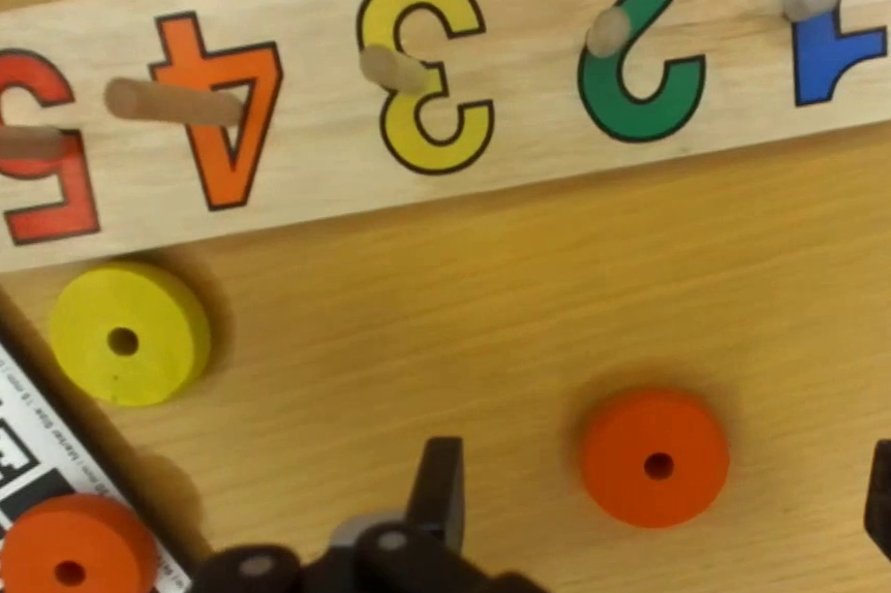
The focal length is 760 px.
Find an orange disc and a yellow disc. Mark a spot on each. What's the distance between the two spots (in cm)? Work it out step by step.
Orange disc: pixel (653, 461), depth ≈ 19.5 cm
Yellow disc: pixel (130, 329), depth ≈ 18.3 cm
Offset in the image plane ≈ 13.2 cm
Depth offset = 19.5 − 18.3 = 1.2 cm
Total distance = √(offset in the image plane² + depth offset²) = √(13.2² + 1.2²) = 13.3 cm
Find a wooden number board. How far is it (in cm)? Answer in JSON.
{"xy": [727, 79], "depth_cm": 16.1}
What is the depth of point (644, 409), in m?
0.185
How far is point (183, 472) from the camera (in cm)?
20.5
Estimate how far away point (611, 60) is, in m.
0.161
